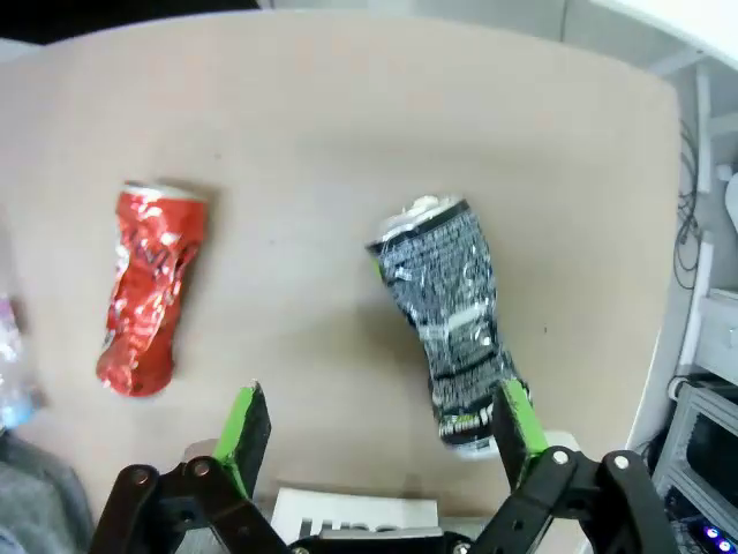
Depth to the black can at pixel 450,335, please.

Around 8.1 in.

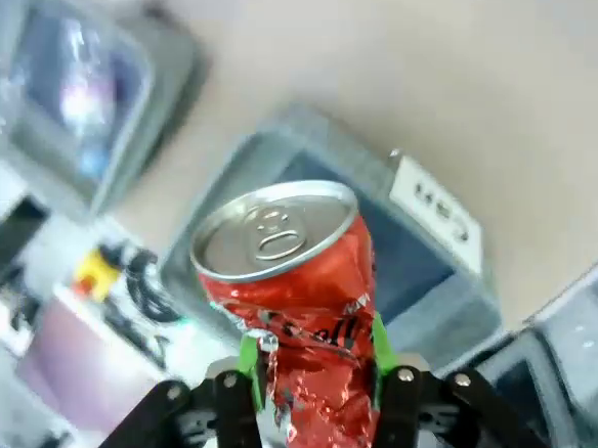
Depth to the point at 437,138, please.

Around 12.7 in.

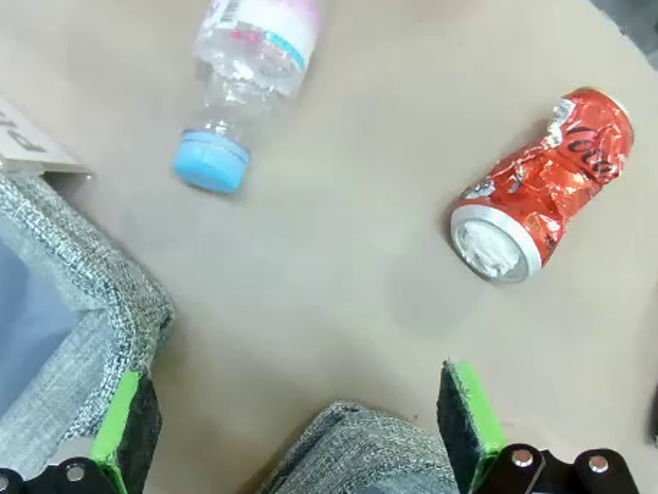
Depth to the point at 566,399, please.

Around 11.4 in.

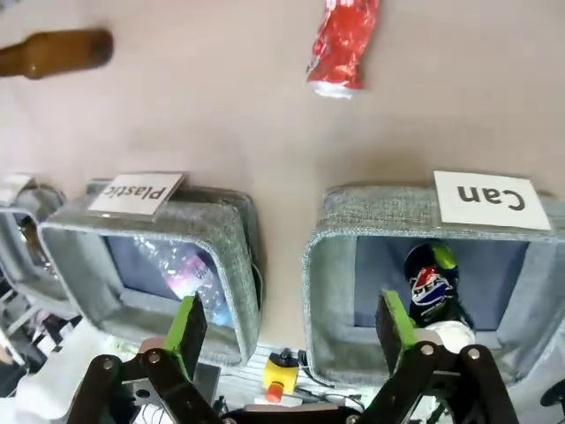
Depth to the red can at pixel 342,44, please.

Around 8.9 in.

